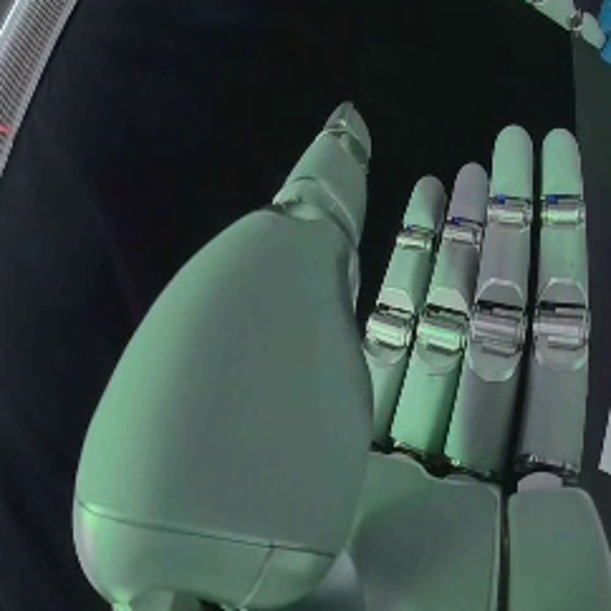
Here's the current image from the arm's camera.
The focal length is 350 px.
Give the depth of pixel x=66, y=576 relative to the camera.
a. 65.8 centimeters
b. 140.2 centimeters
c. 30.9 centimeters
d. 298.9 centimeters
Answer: a
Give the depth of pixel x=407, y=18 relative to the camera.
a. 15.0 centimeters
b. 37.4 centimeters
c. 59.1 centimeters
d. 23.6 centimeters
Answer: c
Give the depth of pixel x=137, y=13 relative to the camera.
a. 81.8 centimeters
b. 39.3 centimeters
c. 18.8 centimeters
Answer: a
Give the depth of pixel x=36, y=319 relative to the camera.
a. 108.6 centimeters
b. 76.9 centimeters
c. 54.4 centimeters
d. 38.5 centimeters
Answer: b
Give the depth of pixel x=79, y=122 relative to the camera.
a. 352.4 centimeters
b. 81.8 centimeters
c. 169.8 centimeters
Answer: b
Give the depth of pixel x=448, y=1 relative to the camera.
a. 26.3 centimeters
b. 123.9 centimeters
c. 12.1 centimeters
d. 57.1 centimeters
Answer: d
